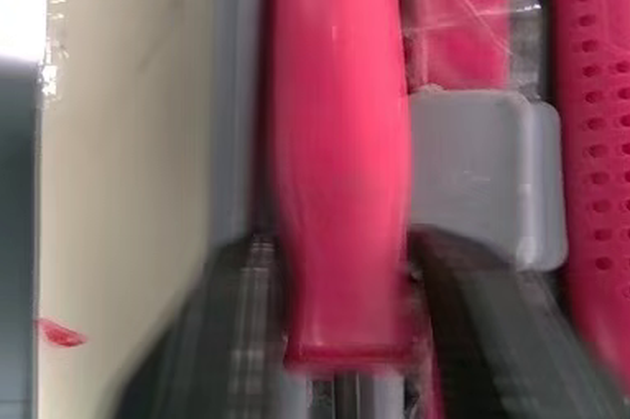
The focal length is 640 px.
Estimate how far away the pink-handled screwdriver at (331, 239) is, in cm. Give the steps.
Actual span ≈ 1.8 cm
Endpoints: (282, 239), (403, 239)
Span in the image = 403 - 282 = 121 px
Depth = focal length × actual span / span in the image = 640 × 1.8 / 121 = 9.5 cm
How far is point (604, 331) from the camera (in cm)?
9.7
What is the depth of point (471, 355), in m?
0.07
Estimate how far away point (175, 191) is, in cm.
11.7
